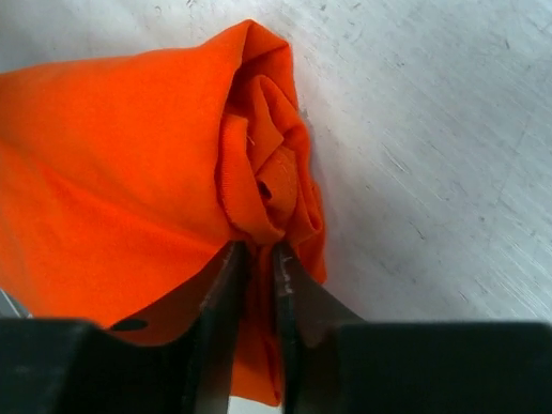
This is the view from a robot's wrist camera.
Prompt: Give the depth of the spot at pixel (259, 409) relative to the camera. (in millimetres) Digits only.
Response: 192

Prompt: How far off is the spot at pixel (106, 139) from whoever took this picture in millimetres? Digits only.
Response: 135

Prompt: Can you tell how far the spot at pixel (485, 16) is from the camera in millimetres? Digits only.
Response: 114

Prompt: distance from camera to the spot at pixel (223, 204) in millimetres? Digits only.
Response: 125

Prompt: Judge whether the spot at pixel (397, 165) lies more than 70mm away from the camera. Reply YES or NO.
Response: YES

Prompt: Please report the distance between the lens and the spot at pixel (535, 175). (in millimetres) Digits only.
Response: 115

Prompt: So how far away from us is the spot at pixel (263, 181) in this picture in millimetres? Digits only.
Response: 126

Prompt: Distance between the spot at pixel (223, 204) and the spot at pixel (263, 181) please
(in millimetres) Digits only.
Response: 14

